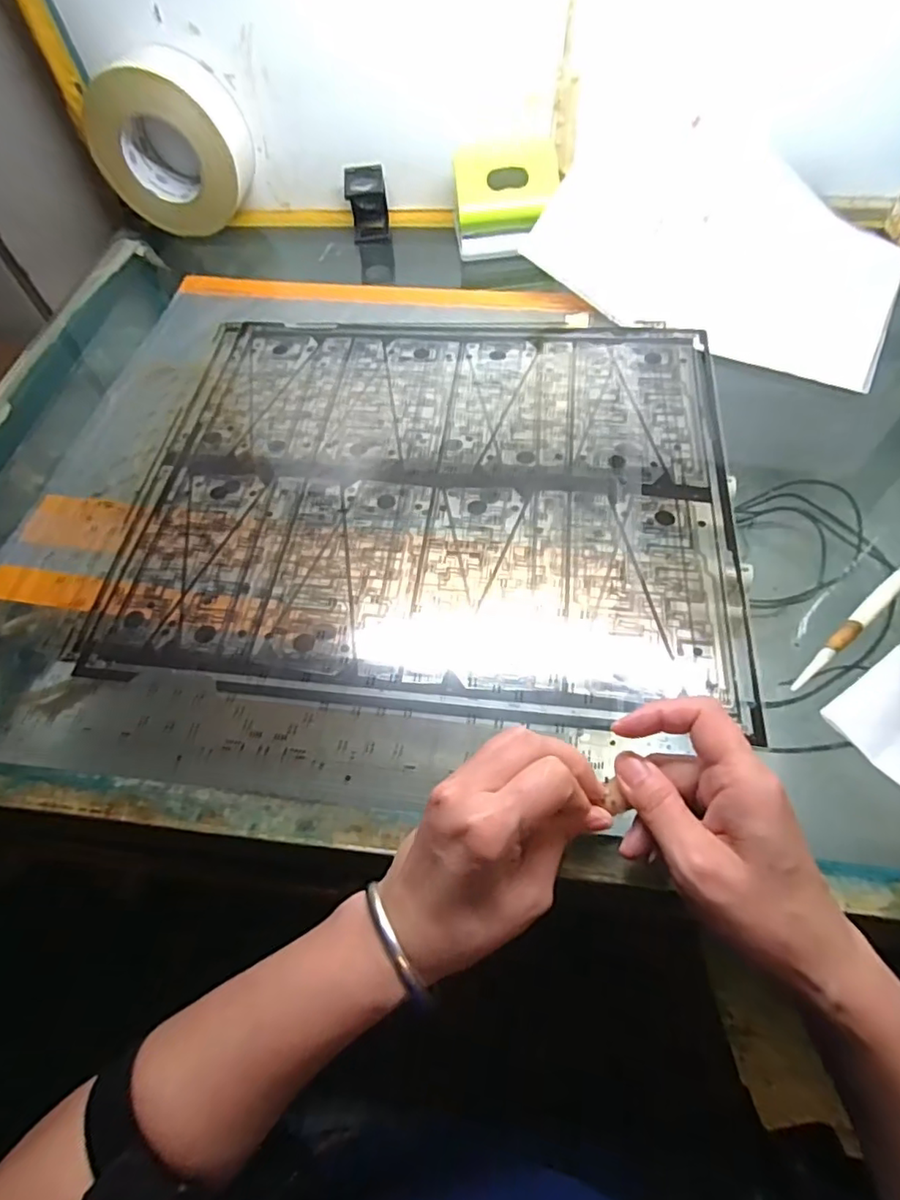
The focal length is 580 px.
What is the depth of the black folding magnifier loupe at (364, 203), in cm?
59.8
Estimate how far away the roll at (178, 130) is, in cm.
57.2
